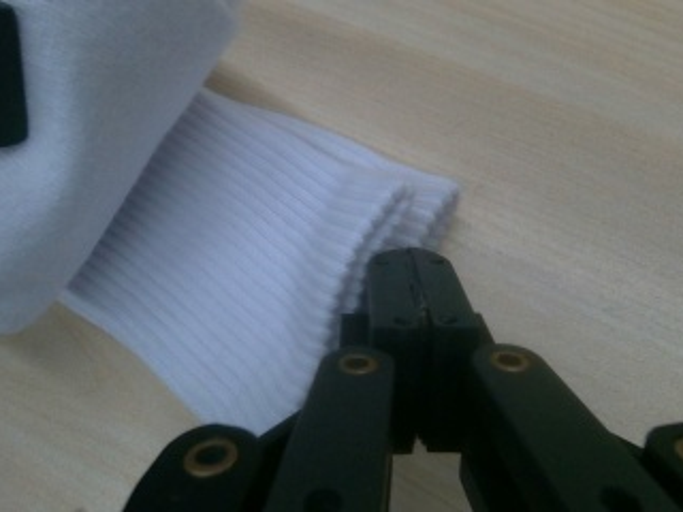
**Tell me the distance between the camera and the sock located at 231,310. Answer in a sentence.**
From where the picture was taken, the sock located at 231,310 is about 99 millimeters away.

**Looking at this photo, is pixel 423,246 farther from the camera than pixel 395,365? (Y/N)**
Y.

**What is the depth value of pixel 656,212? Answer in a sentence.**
The distance from the camera to pixel 656,212 is 110 millimeters.

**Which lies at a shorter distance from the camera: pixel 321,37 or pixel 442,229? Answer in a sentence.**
Comparing pixel 321,37 with pixel 442,229, the nearer to the camera is pixel 442,229.

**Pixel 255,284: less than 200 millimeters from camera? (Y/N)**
Y.

